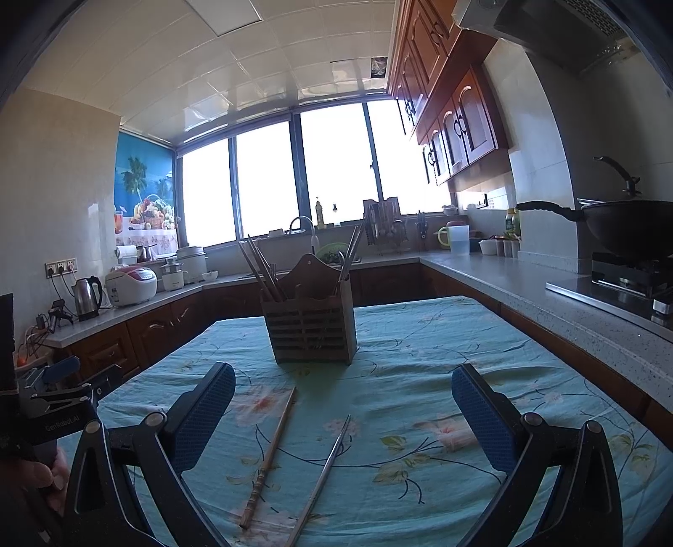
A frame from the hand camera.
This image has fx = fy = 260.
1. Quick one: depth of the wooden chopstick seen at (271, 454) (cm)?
approximately 20.5 cm
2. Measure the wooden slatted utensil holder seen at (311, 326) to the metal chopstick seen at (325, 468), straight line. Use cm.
approximately 23.0 cm
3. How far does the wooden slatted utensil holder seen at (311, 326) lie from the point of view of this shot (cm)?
approximately 39.1 cm
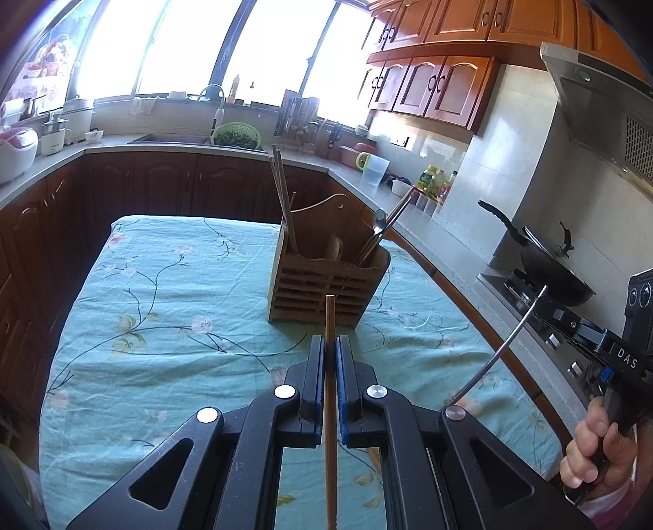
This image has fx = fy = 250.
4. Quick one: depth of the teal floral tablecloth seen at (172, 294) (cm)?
approximately 34.6 cm
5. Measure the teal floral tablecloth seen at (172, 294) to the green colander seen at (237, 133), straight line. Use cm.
approximately 138.7 cm
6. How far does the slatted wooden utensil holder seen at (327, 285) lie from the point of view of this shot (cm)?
approximately 36.0 cm
